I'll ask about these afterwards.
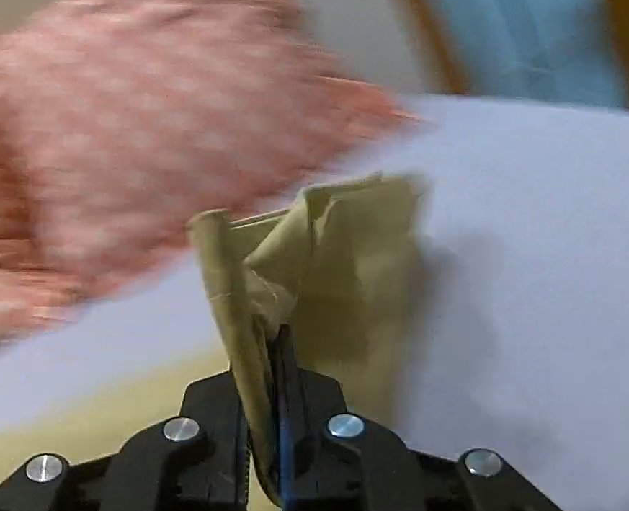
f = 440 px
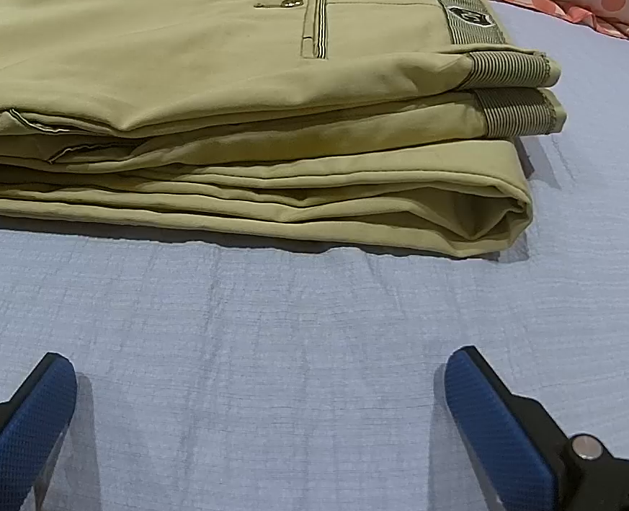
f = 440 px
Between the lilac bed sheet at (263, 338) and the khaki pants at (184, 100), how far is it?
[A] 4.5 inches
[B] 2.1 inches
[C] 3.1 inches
[C]
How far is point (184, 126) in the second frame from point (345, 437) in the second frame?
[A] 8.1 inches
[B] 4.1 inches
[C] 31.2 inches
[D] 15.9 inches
[B]
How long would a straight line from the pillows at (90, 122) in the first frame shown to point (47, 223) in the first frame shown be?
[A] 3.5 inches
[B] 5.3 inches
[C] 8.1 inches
[B]
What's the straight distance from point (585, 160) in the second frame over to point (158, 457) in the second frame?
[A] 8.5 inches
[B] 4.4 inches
[A]
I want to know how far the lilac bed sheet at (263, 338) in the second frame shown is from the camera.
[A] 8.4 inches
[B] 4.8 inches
[B]
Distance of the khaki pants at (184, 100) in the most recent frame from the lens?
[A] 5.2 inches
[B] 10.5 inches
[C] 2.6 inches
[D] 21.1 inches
[A]
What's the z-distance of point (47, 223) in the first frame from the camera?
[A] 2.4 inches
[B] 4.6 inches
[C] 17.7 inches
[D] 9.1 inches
[C]
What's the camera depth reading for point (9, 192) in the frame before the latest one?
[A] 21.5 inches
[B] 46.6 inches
[A]
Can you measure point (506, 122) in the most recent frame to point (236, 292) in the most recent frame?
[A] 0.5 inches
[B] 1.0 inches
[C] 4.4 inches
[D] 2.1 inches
[C]
